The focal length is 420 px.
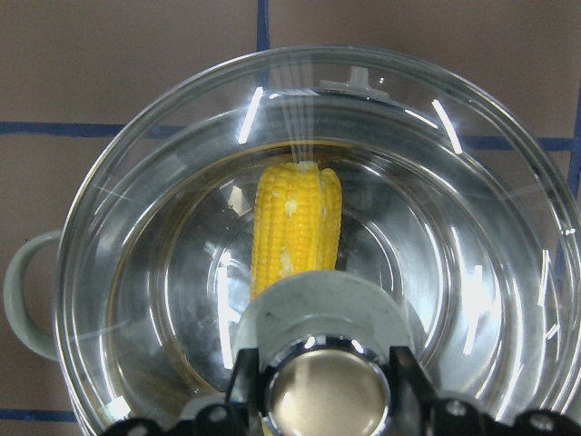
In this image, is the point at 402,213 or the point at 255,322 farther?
the point at 402,213

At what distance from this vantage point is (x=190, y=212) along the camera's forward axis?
26.4 centimetres

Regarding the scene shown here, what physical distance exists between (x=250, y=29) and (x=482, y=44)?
6.72 inches

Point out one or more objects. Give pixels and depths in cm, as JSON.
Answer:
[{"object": "lid", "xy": [473, 182], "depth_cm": 20.1}, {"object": "knob", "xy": [328, 393], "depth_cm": 13.3}]

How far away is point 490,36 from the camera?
30.8cm

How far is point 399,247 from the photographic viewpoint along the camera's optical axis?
296mm

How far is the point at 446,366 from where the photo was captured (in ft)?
0.885

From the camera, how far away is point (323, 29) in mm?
307

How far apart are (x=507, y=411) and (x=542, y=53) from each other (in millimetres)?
251

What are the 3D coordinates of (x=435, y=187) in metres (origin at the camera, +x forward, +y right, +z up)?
(0.211, 0.072, 0.016)

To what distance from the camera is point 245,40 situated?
309 mm

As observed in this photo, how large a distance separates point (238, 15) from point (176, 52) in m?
0.052

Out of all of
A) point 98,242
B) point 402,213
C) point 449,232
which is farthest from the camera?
point 402,213

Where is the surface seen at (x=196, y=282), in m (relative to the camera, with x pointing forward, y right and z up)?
(0.290, -0.065, -0.044)

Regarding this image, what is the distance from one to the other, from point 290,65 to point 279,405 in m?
0.140

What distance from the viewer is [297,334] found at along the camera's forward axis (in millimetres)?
139

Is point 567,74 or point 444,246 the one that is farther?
point 567,74

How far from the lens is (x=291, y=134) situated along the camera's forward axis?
0.199m
